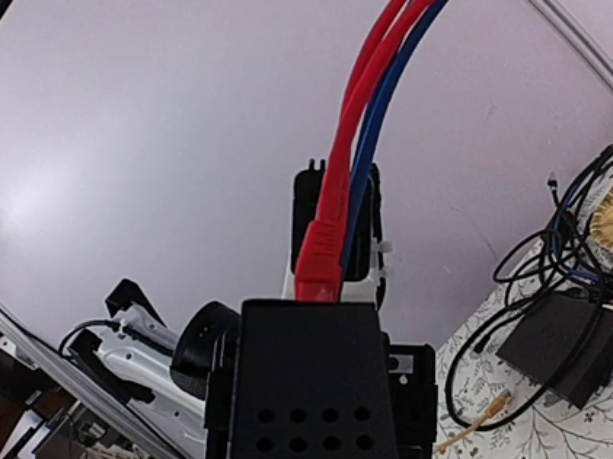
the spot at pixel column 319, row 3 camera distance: 28 in
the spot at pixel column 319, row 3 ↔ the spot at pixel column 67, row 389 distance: 32 in
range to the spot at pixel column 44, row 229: 31 in
